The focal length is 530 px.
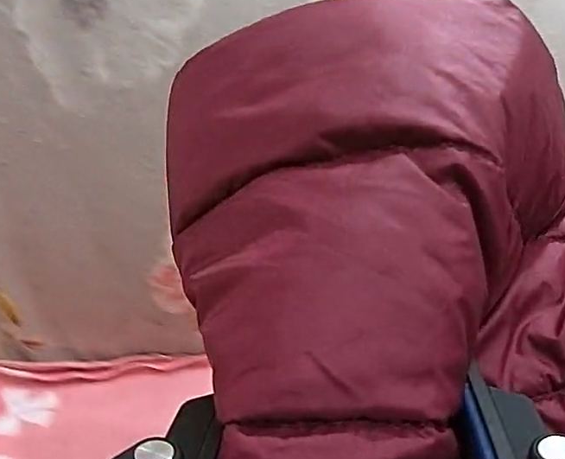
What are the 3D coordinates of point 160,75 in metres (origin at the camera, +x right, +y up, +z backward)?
(-0.140, 0.170, -0.570)

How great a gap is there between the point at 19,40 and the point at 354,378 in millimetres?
585

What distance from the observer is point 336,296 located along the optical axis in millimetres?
96

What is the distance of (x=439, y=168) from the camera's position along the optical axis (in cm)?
11.4

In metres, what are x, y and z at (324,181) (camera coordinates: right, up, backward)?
(0.009, 0.010, -0.109)

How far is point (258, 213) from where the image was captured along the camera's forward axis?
0.109 meters

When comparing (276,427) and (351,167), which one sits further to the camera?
(351,167)

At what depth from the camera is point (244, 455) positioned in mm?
87

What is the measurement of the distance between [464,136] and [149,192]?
54.5 centimetres

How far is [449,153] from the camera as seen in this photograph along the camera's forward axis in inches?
4.54

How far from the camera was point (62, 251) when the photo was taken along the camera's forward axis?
2.091 feet

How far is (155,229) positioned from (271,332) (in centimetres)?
57.2

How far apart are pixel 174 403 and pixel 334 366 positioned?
2.186 feet

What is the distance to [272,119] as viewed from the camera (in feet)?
0.384

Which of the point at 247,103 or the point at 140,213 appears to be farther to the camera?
the point at 140,213

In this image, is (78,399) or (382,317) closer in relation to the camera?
(382,317)

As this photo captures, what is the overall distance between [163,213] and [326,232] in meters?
0.557

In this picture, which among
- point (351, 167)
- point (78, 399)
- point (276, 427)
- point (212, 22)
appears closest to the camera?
point (276, 427)

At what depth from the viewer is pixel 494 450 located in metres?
0.079

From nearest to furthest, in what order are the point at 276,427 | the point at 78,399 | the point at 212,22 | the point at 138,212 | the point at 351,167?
the point at 276,427 < the point at 351,167 < the point at 212,22 < the point at 138,212 < the point at 78,399

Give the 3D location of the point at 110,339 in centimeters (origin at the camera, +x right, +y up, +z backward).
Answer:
(-24.8, -15.6, -72.3)

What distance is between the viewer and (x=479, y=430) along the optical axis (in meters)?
0.086
